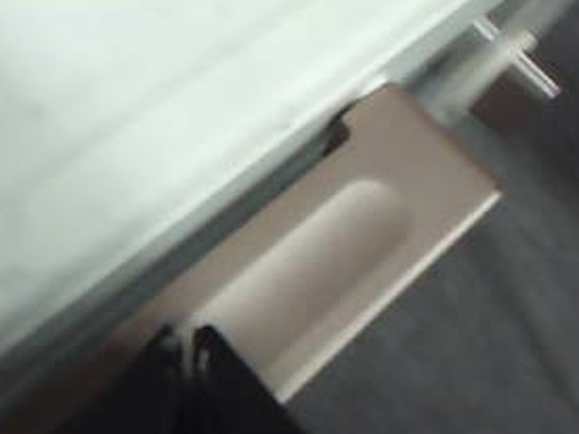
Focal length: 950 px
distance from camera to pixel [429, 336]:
0.36 m
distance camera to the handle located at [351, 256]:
0.14 m
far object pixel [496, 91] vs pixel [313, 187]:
Pixel [496, 91]
